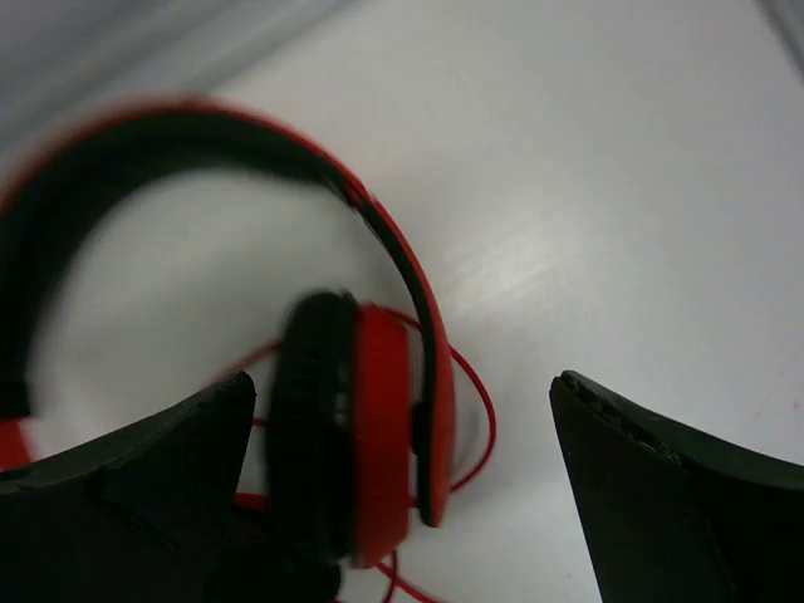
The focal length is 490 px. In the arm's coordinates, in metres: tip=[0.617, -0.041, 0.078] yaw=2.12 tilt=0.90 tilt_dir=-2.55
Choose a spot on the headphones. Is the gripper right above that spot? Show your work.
Headphones: pixel (322, 478)
Going straight down, the gripper lands at: (406, 369)
Offset right in the image: about -0.022 m
Offset up in the image: about -0.029 m
Image right, in the arm's axes = (cos(yaw), sin(yaw)) = (cos(2.12), sin(2.12)) = (-0.522, 0.853)
Image up, in the arm's axes = (-sin(yaw), cos(yaw)) = (-0.853, -0.522)
Move = offset right * image right + offset up * image up = -0.022 * (-0.522, 0.853) + (-0.029) * (-0.853, -0.522) = (0.036, -0.004) m
New position = tip + move = (0.617, -0.041) + (0.036, -0.004) = (0.653, -0.045) m
Length of the move = sqrt(0.036^2 + (-0.004)^2) = 0.036 m
Lined up (within 0.02 m)? 0.036 >= 0.02, so no
